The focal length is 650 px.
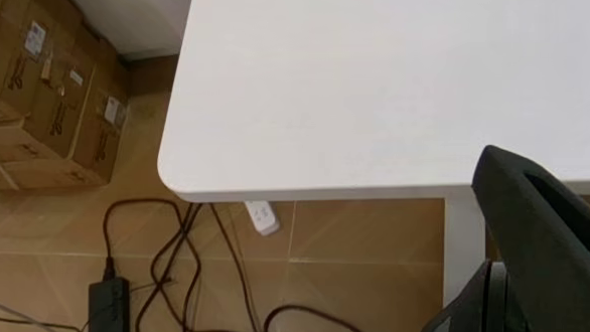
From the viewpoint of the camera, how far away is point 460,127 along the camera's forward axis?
391 mm

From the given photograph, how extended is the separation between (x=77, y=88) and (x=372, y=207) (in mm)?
669

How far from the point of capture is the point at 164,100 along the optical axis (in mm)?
1497

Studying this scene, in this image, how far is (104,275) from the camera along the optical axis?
1.324 meters

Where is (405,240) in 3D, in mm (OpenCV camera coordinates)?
(181, 129, 1141)

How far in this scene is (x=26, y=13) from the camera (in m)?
1.195

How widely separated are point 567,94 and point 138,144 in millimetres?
1183

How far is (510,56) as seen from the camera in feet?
1.314

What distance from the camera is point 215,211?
1288 mm

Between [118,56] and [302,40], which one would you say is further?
[118,56]

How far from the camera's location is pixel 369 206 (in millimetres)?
1190

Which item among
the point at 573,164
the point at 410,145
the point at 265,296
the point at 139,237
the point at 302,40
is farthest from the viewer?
the point at 139,237

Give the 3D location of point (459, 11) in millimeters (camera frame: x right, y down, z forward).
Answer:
(98, -94, 426)

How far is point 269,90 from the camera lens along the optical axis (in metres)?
0.448

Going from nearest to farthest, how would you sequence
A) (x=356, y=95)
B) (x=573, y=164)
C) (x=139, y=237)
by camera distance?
1. (x=573, y=164)
2. (x=356, y=95)
3. (x=139, y=237)

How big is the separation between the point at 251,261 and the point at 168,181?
0.793 meters

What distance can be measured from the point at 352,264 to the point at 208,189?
0.758 meters

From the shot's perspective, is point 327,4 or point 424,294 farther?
point 424,294

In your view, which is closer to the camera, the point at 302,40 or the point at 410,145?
the point at 410,145

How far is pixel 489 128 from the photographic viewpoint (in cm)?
38.4

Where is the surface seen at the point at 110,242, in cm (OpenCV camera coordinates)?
(-39.9, 16.6, 135.5)

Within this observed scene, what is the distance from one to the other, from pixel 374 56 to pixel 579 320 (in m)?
0.346
